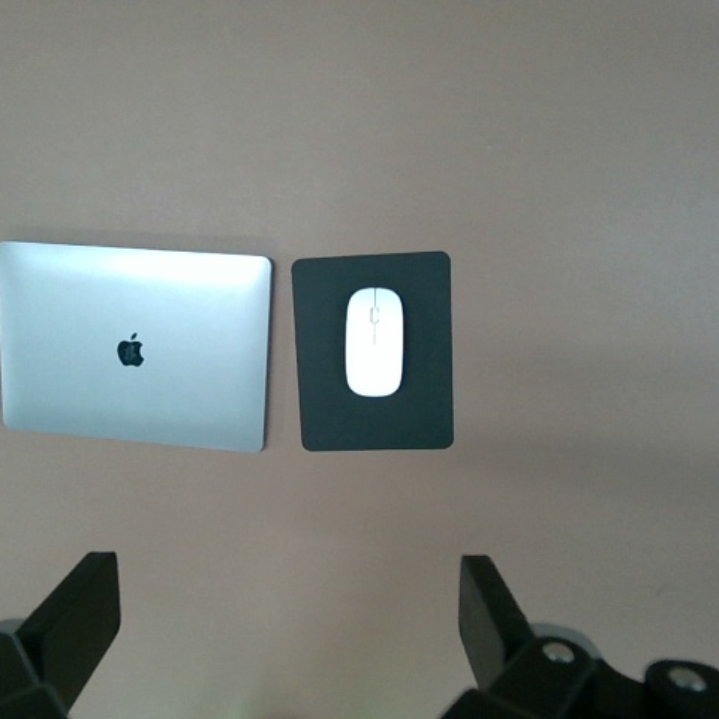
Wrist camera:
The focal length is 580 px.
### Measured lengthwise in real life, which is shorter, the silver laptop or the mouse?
the mouse

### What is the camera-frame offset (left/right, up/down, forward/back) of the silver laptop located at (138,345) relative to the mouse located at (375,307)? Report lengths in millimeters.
254 mm to the left, then 37 mm down, then 39 mm forward

